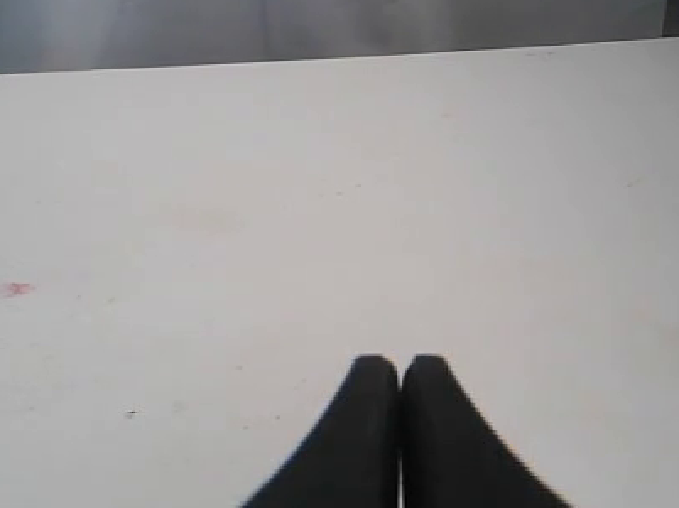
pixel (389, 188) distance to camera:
0.513 m
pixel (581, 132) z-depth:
0.553 m
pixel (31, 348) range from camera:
0.415 m
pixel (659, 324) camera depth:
0.392 m
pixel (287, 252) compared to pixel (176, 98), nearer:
pixel (287, 252)
